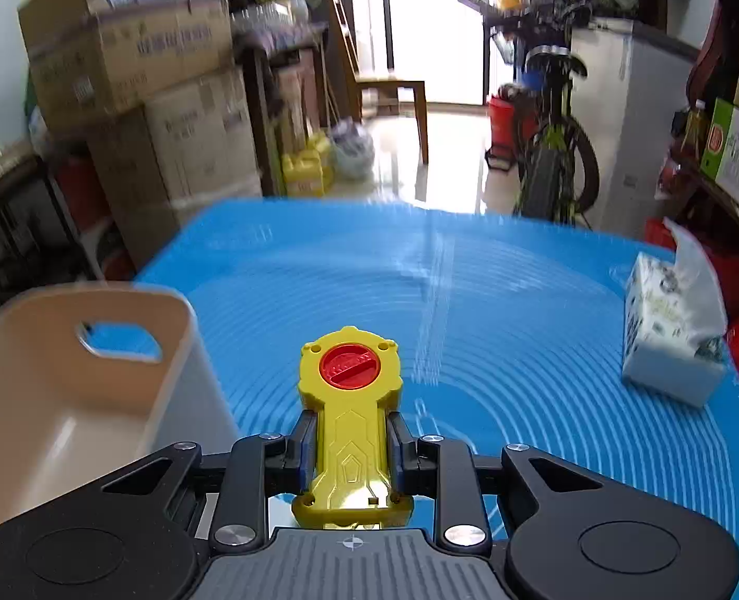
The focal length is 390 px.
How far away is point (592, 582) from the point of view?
0.038 m

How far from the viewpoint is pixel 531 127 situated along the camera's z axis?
53.18 inches

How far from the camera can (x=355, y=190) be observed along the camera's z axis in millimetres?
1567

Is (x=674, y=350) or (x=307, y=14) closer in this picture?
(x=674, y=350)

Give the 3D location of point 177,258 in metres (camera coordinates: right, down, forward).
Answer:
(-0.234, -0.055, 0.435)

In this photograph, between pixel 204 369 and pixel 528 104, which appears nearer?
pixel 204 369

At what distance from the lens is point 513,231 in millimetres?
435

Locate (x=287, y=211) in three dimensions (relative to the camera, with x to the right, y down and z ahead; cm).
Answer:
(-10.7, -11.8, 49.8)

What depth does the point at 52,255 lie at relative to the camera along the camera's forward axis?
0.785 metres

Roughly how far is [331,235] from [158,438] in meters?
0.340

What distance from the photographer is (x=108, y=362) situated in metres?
0.231

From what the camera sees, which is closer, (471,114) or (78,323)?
(78,323)

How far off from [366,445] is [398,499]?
0.020 metres

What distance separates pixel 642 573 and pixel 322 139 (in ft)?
5.462

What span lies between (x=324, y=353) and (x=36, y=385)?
263 millimetres

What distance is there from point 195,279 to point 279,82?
1104mm

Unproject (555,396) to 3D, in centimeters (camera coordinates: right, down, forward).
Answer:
(14.0, 6.9, 26.1)

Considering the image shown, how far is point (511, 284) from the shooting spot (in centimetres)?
36.2

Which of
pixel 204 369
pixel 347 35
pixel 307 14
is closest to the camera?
pixel 204 369

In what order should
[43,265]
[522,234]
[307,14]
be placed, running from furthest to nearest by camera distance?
[307,14] > [43,265] > [522,234]

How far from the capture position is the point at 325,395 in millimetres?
127

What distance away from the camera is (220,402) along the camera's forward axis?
20.6cm

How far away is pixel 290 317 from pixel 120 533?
11.70 inches
